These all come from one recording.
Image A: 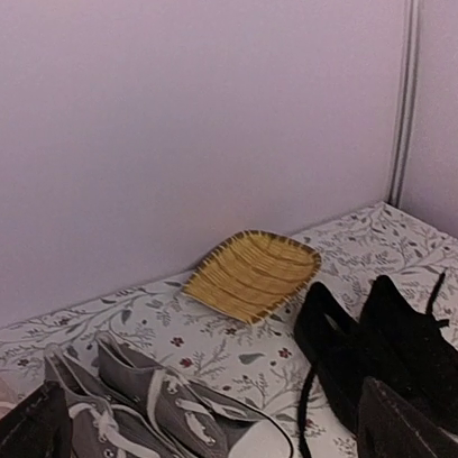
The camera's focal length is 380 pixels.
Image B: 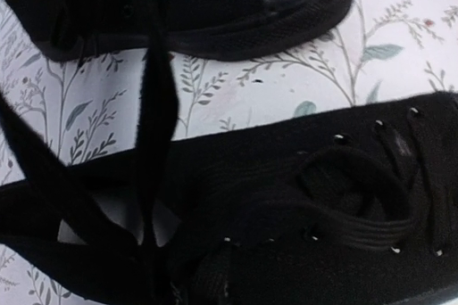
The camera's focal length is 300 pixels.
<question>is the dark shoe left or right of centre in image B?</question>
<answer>right</answer>
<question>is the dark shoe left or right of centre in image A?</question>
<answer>right</answer>
